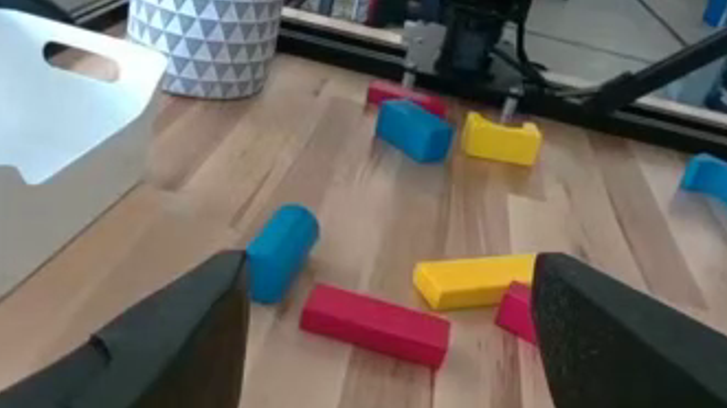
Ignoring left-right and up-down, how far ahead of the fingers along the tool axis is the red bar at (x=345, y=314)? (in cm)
22.2 cm.
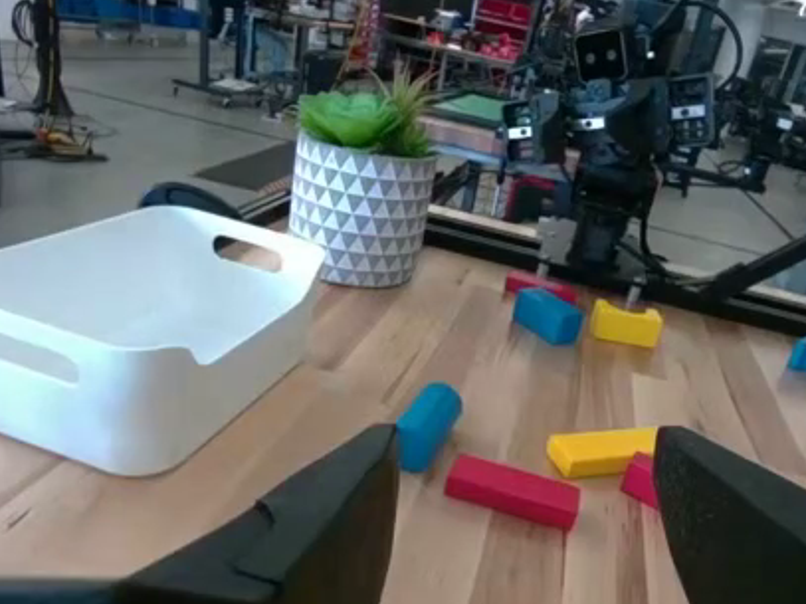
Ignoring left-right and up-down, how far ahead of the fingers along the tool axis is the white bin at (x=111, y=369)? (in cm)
17.9 cm.
